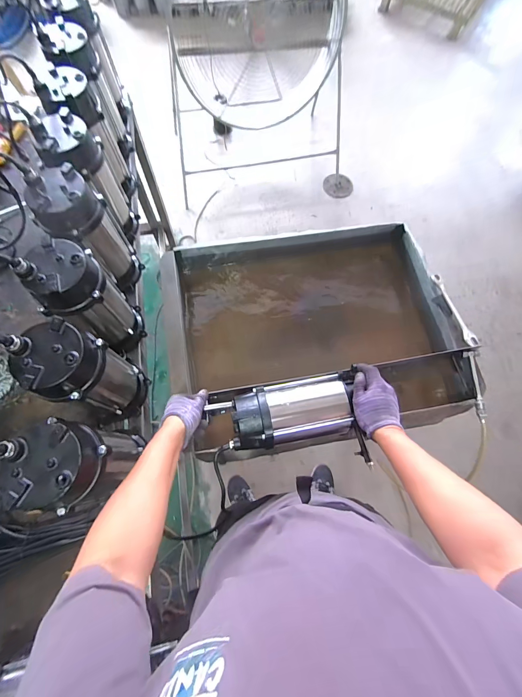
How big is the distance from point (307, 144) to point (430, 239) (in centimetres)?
121.3

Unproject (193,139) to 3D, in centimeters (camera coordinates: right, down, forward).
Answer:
(-45.2, -140.6, 208.9)

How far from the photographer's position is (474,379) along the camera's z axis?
0.774 metres

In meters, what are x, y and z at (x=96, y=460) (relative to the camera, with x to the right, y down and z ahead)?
(-0.249, 0.169, 0.469)

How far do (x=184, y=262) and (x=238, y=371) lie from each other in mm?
365

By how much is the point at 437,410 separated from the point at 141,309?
2.628ft

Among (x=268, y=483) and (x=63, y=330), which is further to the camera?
(x=268, y=483)

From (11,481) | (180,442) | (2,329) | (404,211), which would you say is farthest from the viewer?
(404,211)

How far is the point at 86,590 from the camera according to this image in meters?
0.326

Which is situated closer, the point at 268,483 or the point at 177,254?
the point at 177,254

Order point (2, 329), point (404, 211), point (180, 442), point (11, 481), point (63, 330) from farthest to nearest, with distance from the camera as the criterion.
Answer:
point (404, 211), point (2, 329), point (180, 442), point (63, 330), point (11, 481)

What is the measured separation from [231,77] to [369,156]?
1.078 meters

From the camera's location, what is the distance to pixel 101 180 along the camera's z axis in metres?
0.743

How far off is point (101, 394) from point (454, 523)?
63.8 cm

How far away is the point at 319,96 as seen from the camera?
7.238ft

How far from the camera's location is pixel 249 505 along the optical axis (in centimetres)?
67.2

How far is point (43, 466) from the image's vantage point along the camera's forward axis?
42.8 centimetres

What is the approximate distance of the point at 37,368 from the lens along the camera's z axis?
0.470 m

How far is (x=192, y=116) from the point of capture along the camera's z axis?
2122 mm

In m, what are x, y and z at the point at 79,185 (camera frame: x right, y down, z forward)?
(-0.347, -0.311, 0.593)

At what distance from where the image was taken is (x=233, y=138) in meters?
2.278

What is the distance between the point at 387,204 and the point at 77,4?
186.9 cm

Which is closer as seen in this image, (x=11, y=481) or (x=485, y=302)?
(x=11, y=481)
